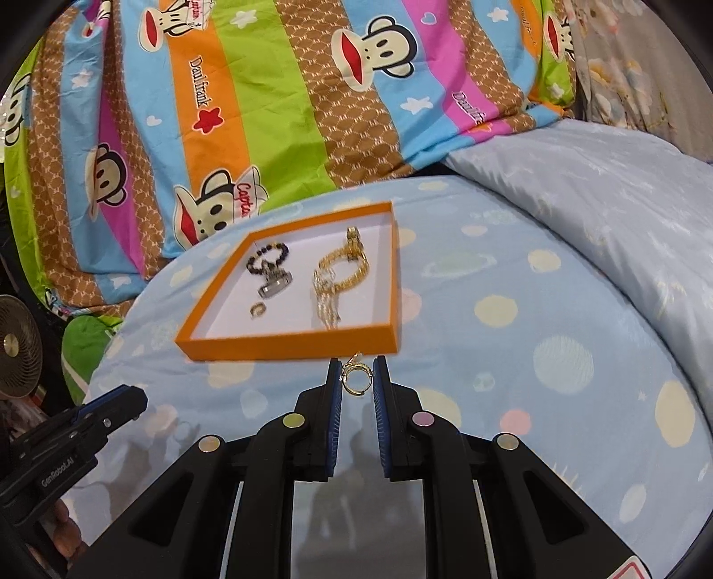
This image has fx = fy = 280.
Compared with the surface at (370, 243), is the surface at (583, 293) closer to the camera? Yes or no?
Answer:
Yes
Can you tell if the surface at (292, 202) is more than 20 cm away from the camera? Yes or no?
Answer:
Yes
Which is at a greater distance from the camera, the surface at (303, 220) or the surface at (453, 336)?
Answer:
The surface at (303, 220)
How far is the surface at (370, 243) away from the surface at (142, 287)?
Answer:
58.2 cm
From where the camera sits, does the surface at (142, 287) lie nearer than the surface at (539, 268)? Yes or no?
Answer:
No
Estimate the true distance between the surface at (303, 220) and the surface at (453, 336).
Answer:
25.4 cm
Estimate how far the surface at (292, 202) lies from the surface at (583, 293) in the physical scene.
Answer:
46.5 cm
